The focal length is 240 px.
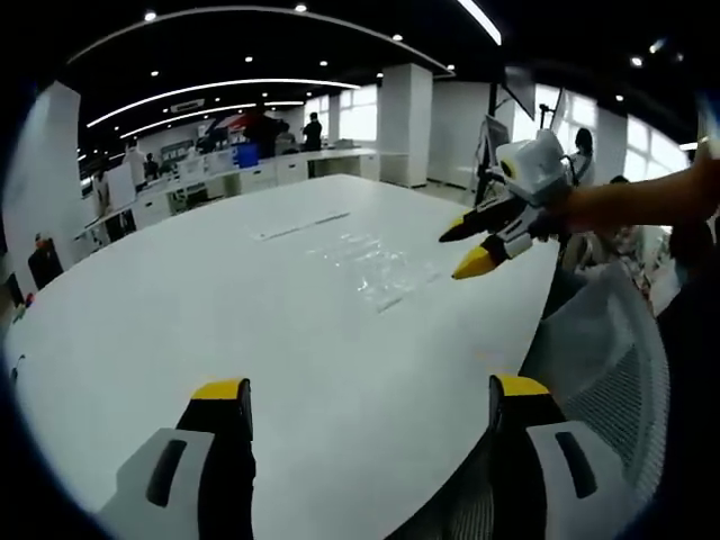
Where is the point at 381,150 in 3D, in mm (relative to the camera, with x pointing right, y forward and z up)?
(312, 4571, 2546)

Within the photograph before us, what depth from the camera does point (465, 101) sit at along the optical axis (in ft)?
12.254

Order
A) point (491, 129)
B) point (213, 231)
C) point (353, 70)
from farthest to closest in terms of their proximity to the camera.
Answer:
point (353, 70), point (491, 129), point (213, 231)

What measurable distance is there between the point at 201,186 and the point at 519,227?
4.457 meters

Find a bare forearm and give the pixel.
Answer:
(630, 200)

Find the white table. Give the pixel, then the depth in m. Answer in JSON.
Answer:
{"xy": [169, 304], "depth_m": 0.325}

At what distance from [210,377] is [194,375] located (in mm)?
28

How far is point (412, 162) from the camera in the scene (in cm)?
435.8

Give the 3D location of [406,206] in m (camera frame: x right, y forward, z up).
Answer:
(0.137, 0.797, 0.224)

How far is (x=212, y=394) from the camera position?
0.078 m

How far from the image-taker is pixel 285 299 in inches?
14.22

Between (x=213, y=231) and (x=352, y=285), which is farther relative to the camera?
(x=213, y=231)

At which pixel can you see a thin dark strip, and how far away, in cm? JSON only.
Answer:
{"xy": [298, 228], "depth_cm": 61.0}

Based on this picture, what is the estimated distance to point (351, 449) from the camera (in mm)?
176

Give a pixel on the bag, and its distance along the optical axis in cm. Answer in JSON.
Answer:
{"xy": [383, 268], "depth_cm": 44.7}

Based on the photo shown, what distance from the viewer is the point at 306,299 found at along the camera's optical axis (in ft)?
1.196

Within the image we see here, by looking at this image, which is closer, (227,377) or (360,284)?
(227,377)

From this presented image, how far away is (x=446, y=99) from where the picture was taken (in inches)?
157.41

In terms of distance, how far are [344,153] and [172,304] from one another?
335.6 cm

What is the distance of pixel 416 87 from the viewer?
357.1 centimetres

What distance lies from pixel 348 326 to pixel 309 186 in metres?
0.936
